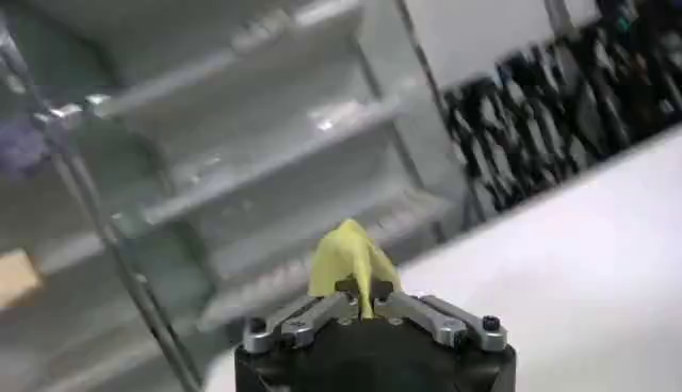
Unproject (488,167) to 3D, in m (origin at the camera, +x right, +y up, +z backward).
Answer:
(0.538, 0.121, -1.289)

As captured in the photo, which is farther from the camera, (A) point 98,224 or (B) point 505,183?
(B) point 505,183

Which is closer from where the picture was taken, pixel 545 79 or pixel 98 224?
pixel 98 224

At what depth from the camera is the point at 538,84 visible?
4.306 ft

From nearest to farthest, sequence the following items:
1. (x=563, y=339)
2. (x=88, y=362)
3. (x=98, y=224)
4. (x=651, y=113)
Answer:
(x=563, y=339)
(x=98, y=224)
(x=88, y=362)
(x=651, y=113)

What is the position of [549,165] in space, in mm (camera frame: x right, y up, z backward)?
(773, 131, -1304)

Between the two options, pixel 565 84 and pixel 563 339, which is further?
pixel 565 84

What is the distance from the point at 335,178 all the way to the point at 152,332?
83.1 cm

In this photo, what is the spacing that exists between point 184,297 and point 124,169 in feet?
1.44

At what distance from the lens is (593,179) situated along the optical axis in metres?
0.68

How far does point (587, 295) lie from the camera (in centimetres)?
39.5

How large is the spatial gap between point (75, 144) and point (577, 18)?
2198 mm

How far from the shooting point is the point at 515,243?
575 millimetres

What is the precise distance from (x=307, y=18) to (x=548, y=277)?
96.0cm

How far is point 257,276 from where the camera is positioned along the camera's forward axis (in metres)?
1.26

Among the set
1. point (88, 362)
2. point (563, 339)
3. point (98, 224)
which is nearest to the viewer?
point (563, 339)

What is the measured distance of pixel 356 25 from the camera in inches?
50.25

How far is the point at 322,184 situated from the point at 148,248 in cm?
67.6

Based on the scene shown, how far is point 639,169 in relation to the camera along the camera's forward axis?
0.64 m

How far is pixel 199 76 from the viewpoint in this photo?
3.373 feet

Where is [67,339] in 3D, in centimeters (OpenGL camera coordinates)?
(-106.2, -53.6, -134.9)

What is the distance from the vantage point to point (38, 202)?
4.296ft

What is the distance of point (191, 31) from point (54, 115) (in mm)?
673
